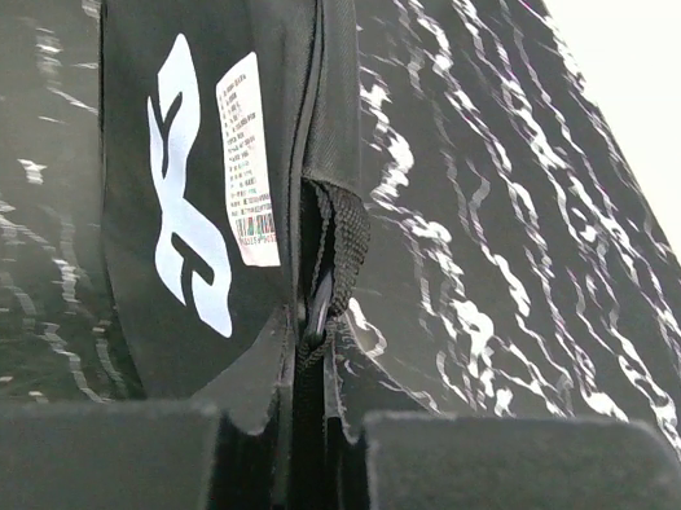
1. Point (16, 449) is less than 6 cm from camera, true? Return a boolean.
true
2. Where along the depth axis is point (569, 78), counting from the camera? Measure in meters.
0.517 m
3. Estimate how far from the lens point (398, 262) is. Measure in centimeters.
38.9 cm
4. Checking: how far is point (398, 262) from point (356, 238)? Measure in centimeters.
27.4 cm
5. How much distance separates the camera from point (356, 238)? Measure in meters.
0.117 m
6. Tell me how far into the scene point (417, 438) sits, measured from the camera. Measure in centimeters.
4.0 cm
